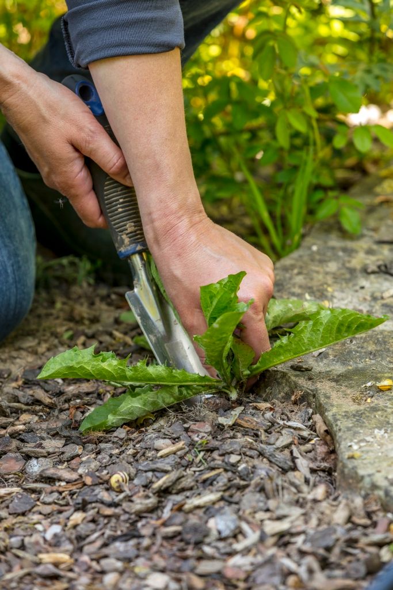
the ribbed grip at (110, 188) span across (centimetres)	3
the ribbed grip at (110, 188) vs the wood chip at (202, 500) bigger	ribbed grip
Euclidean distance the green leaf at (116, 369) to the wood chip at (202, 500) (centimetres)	13
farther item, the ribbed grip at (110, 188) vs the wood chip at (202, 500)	ribbed grip
